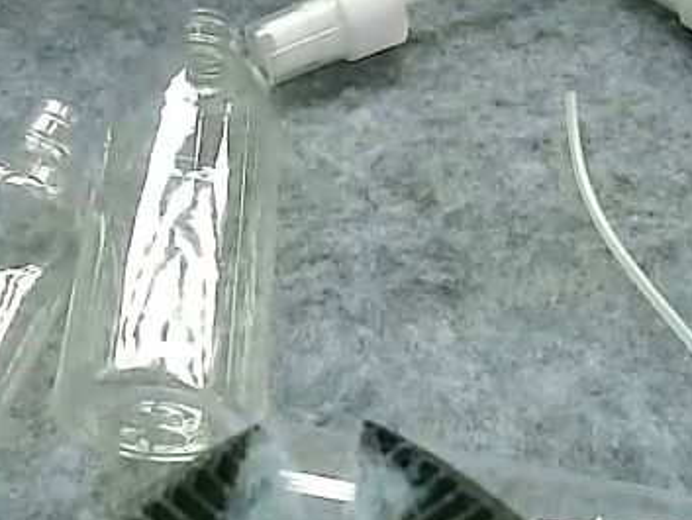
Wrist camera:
> Please determine how far apart point x=530, y=344 and the carpet located at x=442, y=232 are. (in cm) Tell me briefly.
Estimated: 3.7 cm.
> What's the depth of the carpet located at x=442, y=232 in this frame (cm)? Tell me briefly.
Approximately 22.6 cm.
> Can you measure point x=63, y=311 to point x=636, y=26 (cm)? Tell me briefly.
Straight line: 18.2 cm.
> I need to know: is point x=636, y=26 nearer the camera than point x=530, y=344 is? Answer yes or no.
no
> how far is it point x=426, y=104 to point x=671, y=260
(in cm) Answer in a sentence.
They're about 7.8 cm apart.
> Give me the depth of point x=426, y=104. (in cm) Tell me briefly.
25.1 cm.
